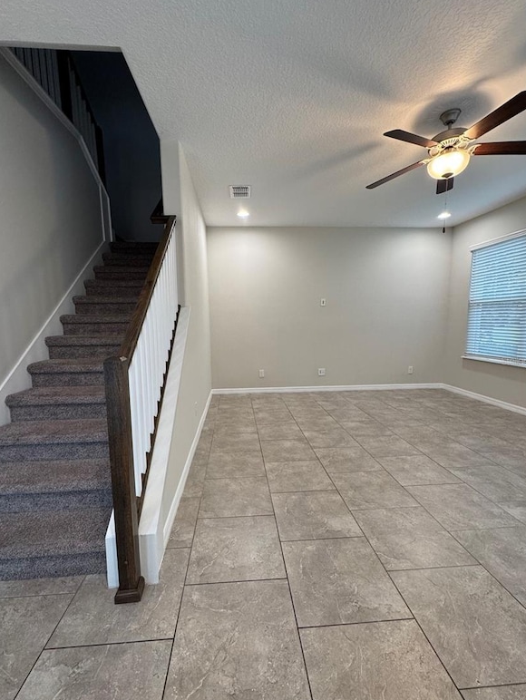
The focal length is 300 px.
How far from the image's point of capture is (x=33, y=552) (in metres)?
1.41

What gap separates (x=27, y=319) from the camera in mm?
2442

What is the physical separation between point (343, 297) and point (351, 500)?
3835mm

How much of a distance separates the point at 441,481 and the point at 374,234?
4236mm

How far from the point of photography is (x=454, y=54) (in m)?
1.81

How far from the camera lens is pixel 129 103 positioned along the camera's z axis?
5.28m

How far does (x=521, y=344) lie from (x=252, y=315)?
152 inches

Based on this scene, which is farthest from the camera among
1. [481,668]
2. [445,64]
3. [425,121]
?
[425,121]

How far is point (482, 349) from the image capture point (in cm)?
481

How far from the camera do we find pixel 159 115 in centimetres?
230

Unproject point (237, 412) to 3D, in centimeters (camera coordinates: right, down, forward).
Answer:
(-37, 89, 418)

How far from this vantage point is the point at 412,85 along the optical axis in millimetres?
2044

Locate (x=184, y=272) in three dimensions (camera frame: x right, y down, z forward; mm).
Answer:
(-702, -679, 2691)

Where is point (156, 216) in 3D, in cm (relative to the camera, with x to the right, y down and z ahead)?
(-87, -108, 247)

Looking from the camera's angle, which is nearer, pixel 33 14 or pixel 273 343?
pixel 33 14

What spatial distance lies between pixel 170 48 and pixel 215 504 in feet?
9.12

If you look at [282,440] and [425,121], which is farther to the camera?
[282,440]

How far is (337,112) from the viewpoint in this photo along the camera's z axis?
7.54ft

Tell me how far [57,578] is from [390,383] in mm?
5321

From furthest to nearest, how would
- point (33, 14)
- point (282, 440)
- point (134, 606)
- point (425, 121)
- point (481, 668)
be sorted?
point (282, 440) → point (425, 121) → point (33, 14) → point (134, 606) → point (481, 668)

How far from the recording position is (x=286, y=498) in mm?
2140

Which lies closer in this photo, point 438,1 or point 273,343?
point 438,1

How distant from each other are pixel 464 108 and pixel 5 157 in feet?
11.2
